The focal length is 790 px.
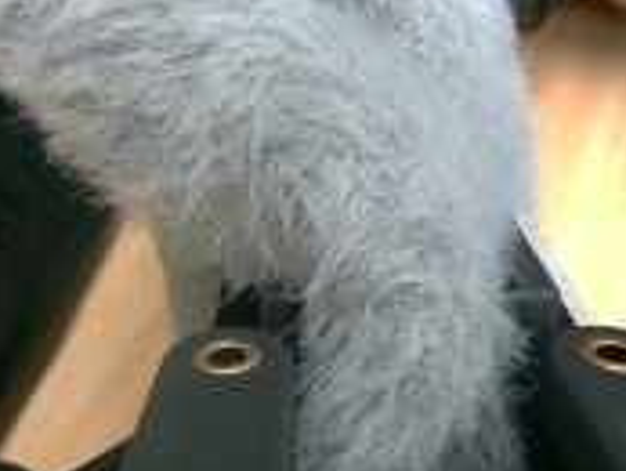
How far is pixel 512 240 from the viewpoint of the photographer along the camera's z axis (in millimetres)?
94

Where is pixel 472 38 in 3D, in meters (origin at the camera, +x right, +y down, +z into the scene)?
(0.020, -0.025, 0.100)

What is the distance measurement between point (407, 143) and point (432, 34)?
0.68 inches

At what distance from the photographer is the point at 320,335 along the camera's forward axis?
3.32 inches

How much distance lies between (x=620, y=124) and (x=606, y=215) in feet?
0.18

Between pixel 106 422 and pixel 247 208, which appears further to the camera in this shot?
pixel 106 422

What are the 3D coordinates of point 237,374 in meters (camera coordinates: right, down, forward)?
(-0.007, 0.013, 0.074)

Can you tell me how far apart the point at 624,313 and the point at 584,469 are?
226 mm

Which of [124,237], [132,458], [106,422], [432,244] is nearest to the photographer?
[132,458]

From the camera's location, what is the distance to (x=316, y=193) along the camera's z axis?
0.09m

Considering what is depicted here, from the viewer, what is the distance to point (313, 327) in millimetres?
85

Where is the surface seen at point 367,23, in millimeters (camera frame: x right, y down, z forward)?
(7, -26, 97)

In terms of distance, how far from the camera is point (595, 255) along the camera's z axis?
28.6cm

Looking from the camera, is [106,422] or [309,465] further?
[106,422]

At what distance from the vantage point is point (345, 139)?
8.8cm

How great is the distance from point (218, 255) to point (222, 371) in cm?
1.9

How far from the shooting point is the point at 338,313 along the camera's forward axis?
0.08m

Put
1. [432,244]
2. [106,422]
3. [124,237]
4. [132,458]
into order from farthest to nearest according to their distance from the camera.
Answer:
[124,237] → [106,422] → [432,244] → [132,458]

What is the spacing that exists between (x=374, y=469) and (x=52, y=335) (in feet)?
0.47

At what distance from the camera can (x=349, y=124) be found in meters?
0.09

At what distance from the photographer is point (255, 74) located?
0.292 ft
